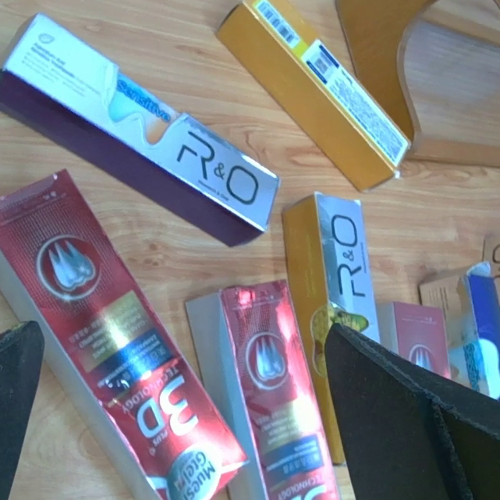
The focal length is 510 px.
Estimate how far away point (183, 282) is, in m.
0.342
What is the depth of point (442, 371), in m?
0.384
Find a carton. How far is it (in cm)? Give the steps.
Position in the image: (38, 241)
Edge pixels: (59, 380), (157, 318)
Span in pixels = √((157 - 59)² + (380 - 318)²) = 116 px
Physical span ≈ 6.2 cm
Depth = focal length · physical span / span in pixels = 510 · 6.2 / 116 = 27.3 cm
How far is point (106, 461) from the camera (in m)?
0.288
